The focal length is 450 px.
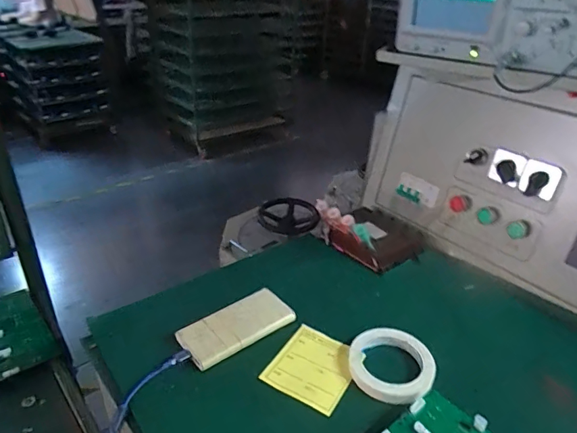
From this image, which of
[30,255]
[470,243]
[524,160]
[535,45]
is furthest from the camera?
[30,255]

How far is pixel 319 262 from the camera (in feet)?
2.410

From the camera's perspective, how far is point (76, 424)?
0.729m

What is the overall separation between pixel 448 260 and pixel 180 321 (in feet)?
1.460

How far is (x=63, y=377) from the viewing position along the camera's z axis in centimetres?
79.4

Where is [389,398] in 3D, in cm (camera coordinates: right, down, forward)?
(11.6, 20.8, 51.2)

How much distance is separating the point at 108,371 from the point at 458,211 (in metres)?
0.578

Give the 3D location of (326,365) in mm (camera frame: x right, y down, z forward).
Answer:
(48, 185, 559)

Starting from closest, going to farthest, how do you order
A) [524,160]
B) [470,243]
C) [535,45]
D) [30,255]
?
[535,45], [524,160], [470,243], [30,255]

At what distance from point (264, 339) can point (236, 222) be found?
676 mm

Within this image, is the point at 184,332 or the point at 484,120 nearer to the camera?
the point at 184,332

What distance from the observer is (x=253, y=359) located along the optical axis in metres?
0.568

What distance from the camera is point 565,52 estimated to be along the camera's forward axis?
1.799ft

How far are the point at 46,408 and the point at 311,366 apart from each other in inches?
19.52

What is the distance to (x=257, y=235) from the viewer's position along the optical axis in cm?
118.5

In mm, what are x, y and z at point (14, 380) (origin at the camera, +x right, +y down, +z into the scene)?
(-479, 286, 782)

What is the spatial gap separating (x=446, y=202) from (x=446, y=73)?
21.6cm

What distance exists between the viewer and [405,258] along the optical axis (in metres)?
0.756

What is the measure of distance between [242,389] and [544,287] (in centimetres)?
45.9

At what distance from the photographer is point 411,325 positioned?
2.102ft

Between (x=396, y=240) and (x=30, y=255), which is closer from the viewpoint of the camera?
(x=396, y=240)

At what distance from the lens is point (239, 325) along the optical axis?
604mm

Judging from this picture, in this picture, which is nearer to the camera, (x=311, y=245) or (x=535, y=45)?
(x=535, y=45)
